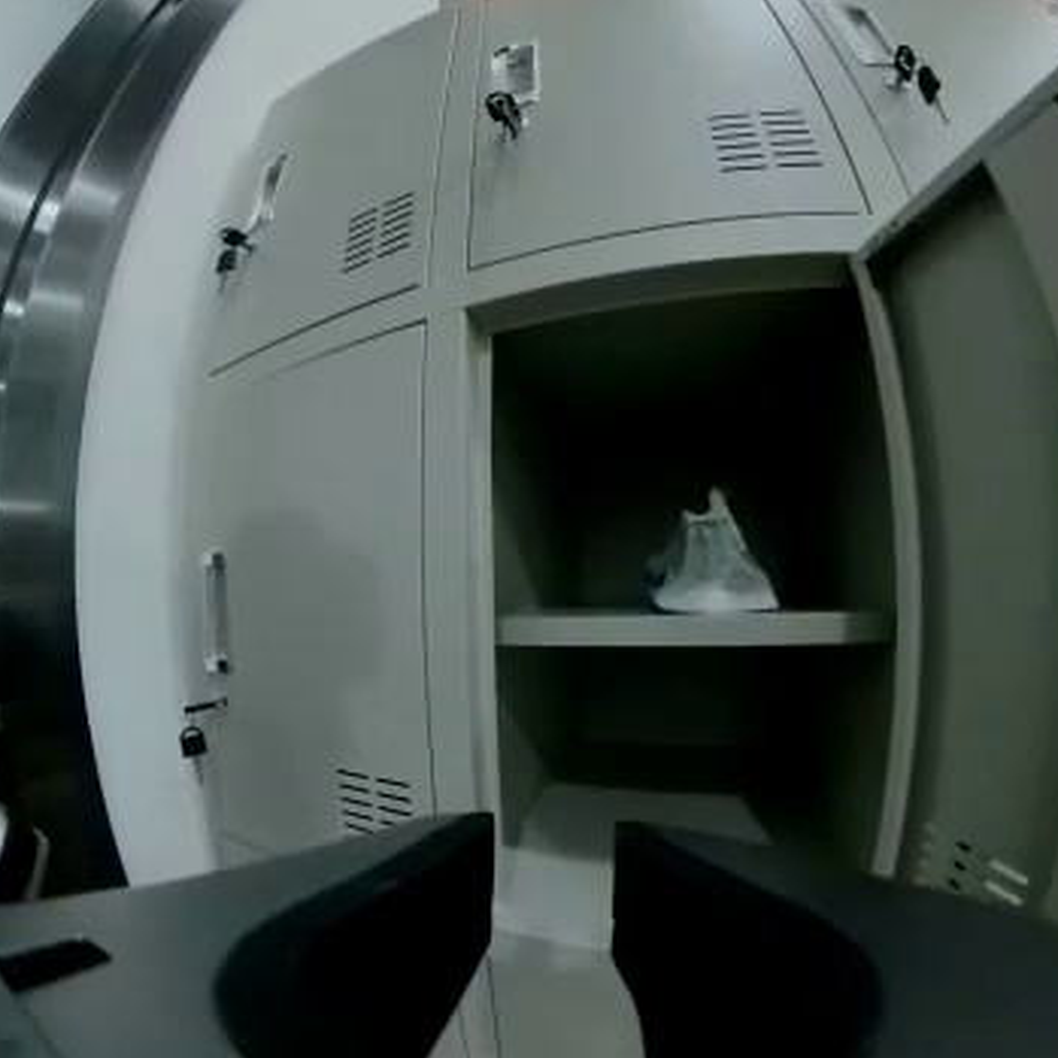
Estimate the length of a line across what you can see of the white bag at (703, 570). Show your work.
True span ≈ 7.8 cm
Endpoints: (654, 597), (747, 546)
Span in the image = √((747 - 654)² + (597 - 546)²) = 106 px
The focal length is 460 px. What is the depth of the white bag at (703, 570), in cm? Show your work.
Depth = focal length × true span / span in the image = 460 × 7.8 / 106 = 33.8 cm
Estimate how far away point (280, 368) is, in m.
0.328
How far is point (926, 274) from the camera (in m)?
0.170
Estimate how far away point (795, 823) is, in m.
0.393
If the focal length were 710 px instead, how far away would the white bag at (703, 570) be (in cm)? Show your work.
Depth = focal length × true span / span in the image = 710 × 7.8 / 106 = 52.2 cm
